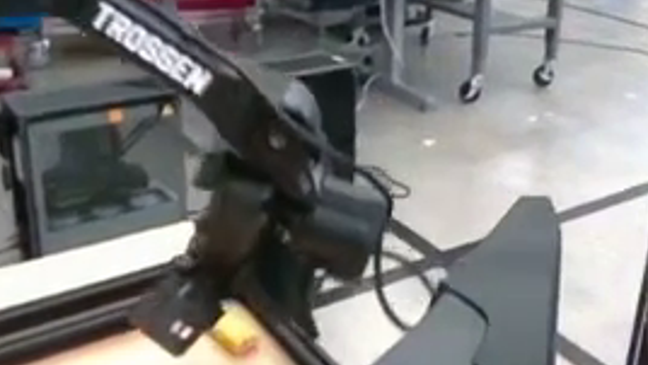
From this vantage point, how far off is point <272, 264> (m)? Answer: 0.68 m
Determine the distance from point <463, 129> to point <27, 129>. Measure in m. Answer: 1.91 m
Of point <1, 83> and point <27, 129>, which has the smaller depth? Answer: Point <27, 129>
